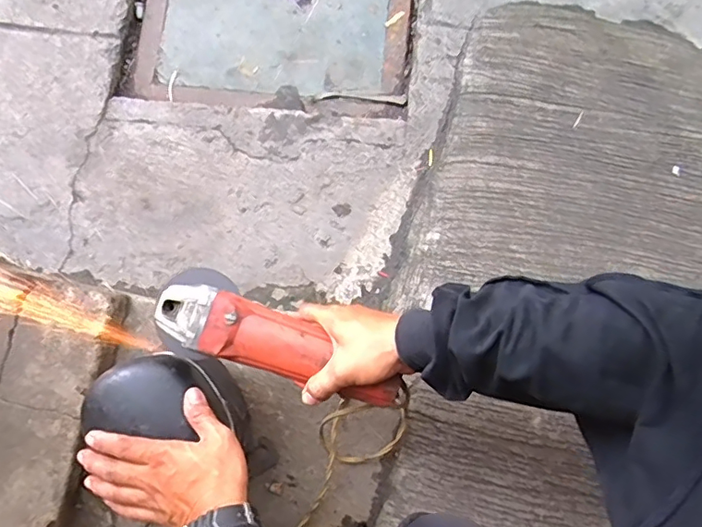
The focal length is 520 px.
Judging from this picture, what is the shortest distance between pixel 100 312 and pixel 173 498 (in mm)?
284

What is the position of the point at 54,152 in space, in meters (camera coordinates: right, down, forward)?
(-0.519, -0.195, 0.911)

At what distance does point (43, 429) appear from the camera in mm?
658

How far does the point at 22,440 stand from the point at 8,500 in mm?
75

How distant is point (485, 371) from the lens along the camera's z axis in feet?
1.420

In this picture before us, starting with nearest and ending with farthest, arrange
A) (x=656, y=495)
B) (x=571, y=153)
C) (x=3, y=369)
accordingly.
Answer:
1. (x=656, y=495)
2. (x=3, y=369)
3. (x=571, y=153)

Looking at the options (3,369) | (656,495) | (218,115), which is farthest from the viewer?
(218,115)

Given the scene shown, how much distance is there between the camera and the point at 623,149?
2.684ft

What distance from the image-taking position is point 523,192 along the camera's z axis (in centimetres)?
79.9

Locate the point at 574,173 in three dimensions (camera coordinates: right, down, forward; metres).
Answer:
(0.346, -0.140, 0.808)

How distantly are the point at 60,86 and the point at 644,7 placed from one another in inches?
41.61

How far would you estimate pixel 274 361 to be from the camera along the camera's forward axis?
0.512 m

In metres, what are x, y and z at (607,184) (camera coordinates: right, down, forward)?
(0.395, -0.122, 0.800)

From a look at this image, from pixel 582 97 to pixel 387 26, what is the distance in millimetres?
379

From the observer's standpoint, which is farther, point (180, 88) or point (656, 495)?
point (180, 88)

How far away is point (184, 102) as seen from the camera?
95.6 centimetres

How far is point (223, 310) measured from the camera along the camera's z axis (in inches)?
20.24

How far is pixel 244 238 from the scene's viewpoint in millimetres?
871

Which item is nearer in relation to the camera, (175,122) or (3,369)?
(3,369)

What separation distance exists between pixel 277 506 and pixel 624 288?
51.6 centimetres

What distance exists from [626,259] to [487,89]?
35.3cm

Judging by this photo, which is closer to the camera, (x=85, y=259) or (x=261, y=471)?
(x=261, y=471)

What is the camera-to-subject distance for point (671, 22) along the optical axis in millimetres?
937
